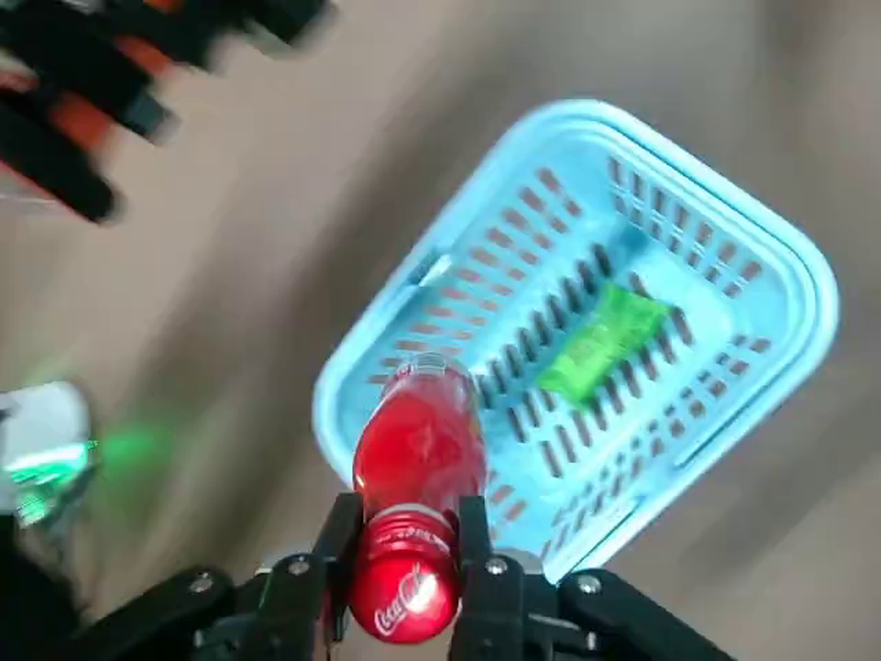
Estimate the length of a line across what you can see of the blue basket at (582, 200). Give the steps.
True span ≈ 23.5 cm
Edge pixels: (422, 239), (711, 464)
Span in the image = √((711 - 422)² + (464 - 239)²) = 366 px
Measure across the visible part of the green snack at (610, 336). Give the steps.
True span ≈ 11.3 cm
Edge pixels: (566, 398), (640, 296)
Span in the image = √((640 - 566)² + (398 - 296)²) = 126 px
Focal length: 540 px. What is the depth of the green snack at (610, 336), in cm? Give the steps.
Distance = focal length · true span / span in the image = 540 · 11.3 / 126 = 48.4 cm
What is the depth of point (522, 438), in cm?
53.3
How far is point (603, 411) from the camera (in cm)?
50.2
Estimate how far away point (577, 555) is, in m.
0.338
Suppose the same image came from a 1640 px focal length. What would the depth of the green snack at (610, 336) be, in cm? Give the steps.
Distance = focal length · true span / span in the image = 1640 · 11.3 / 126 = 147.1 cm
